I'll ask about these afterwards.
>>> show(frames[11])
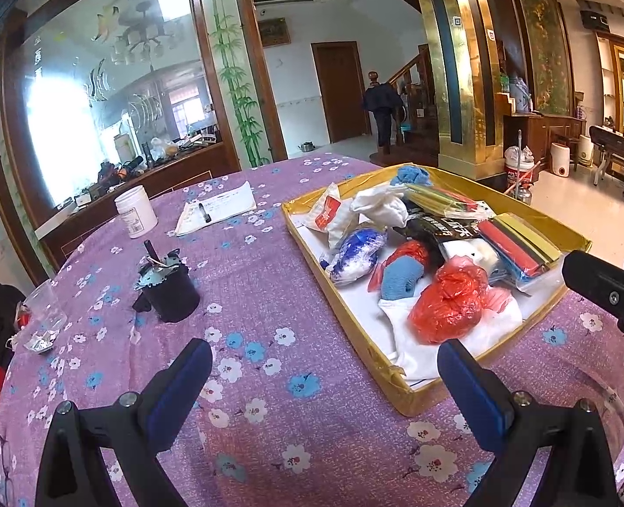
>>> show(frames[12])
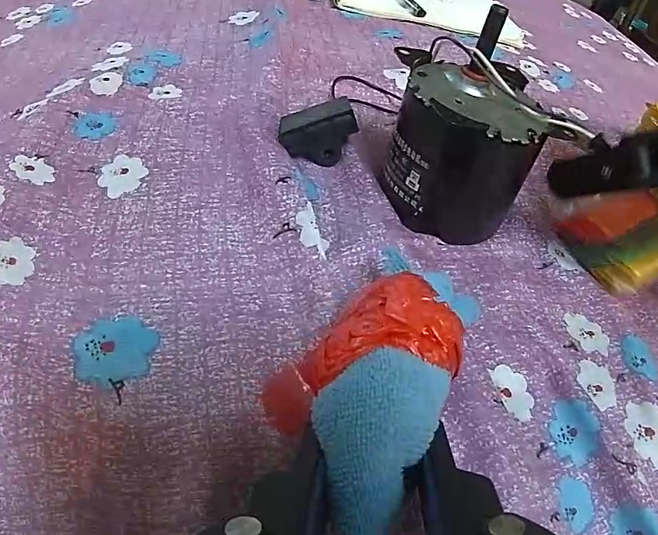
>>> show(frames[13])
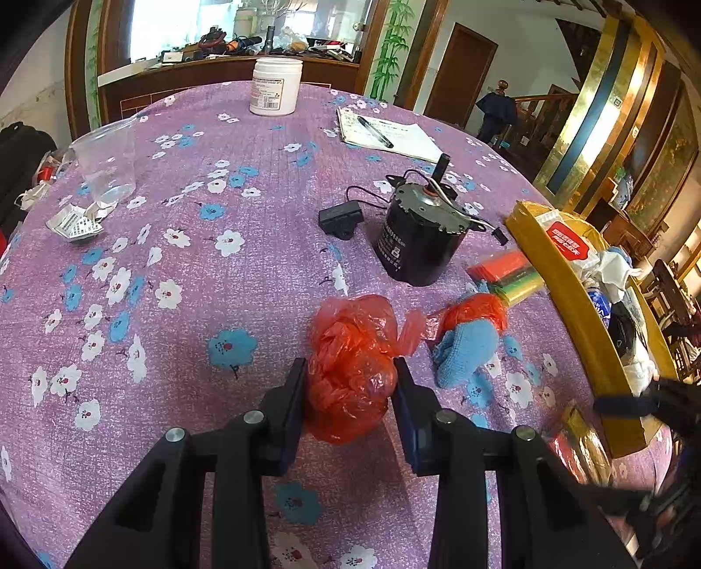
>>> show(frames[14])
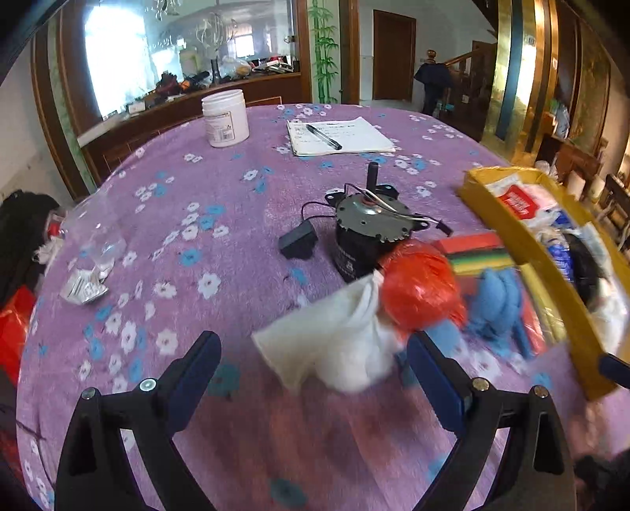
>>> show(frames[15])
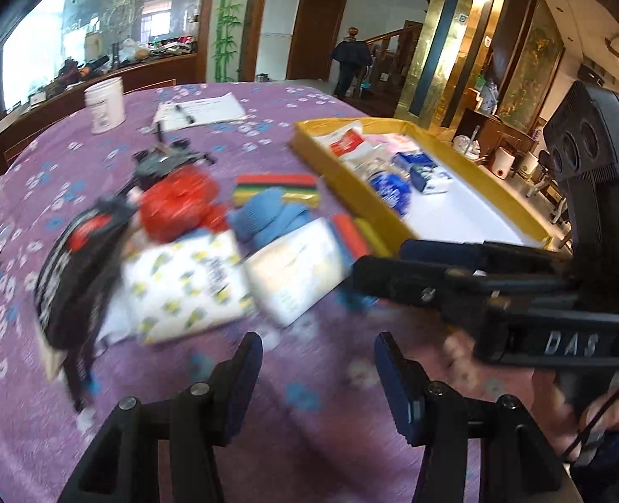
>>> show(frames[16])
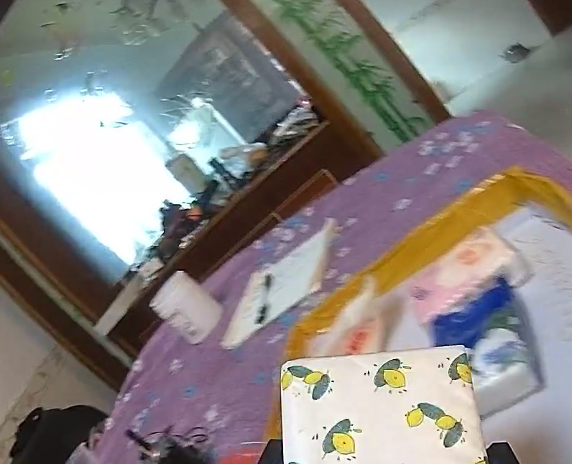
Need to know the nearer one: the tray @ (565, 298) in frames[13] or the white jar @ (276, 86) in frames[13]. The tray
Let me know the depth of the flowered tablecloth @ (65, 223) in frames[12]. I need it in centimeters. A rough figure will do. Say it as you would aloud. Sixteen centimetres
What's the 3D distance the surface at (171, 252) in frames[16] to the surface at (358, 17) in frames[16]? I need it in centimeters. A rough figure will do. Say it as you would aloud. One hundred one centimetres
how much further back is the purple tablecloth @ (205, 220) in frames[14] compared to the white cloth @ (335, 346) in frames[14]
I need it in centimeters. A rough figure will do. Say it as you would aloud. Thirteen centimetres
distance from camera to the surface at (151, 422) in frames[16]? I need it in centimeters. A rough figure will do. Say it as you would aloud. Sixty-three centimetres
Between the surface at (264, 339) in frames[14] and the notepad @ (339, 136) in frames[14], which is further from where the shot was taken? The notepad @ (339, 136) in frames[14]
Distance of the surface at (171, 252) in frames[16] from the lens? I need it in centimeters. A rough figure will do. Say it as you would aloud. One hundred fifty-seven centimetres
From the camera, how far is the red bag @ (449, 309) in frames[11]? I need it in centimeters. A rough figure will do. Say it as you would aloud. Fifteen centimetres
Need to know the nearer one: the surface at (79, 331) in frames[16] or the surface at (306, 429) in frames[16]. The surface at (306, 429) in frames[16]
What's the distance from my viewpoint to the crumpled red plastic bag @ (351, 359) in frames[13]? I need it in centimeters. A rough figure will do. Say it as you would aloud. Ten centimetres
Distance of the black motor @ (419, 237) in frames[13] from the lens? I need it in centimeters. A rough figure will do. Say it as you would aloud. Sixteen centimetres
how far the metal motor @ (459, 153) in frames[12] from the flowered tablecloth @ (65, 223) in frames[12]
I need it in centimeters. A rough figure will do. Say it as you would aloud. Fifteen centimetres
